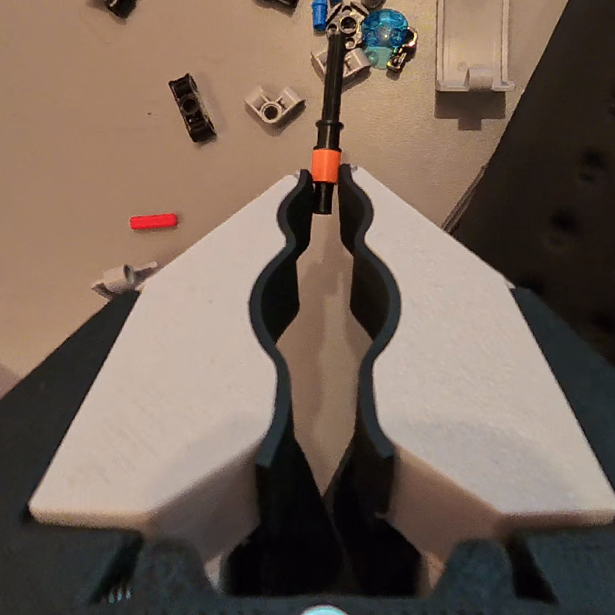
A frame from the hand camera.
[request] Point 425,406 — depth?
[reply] About 7.7 cm.
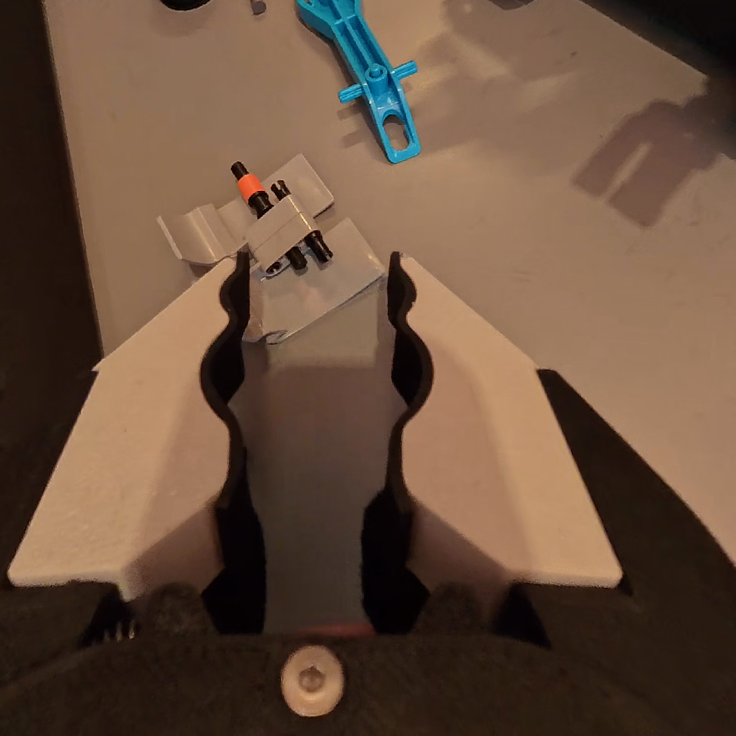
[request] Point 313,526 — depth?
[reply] About 15.8 cm.
